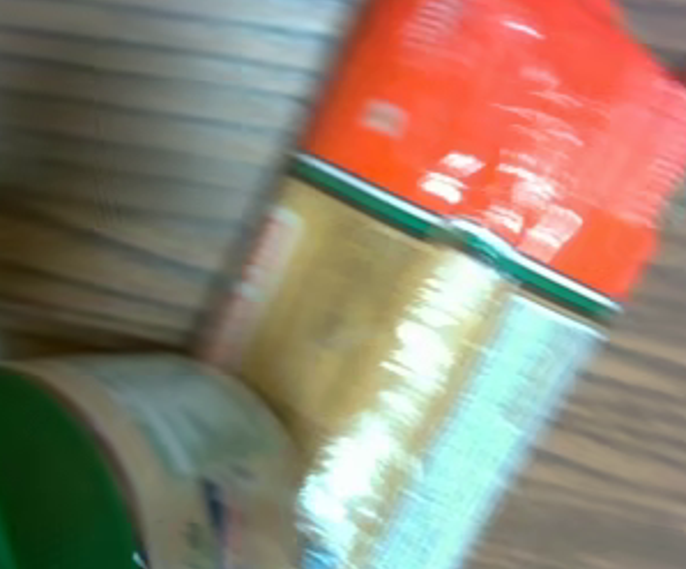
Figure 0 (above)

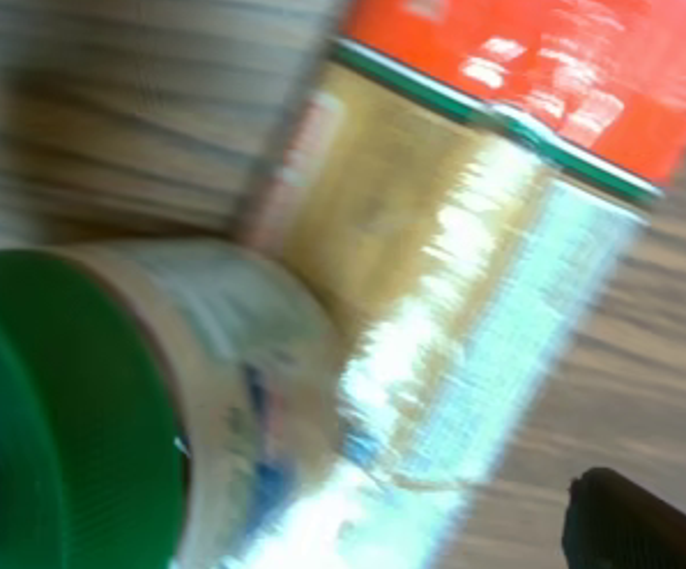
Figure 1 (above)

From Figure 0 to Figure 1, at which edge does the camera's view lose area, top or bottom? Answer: top
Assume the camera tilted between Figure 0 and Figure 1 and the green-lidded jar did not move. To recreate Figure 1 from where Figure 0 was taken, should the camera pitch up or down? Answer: down
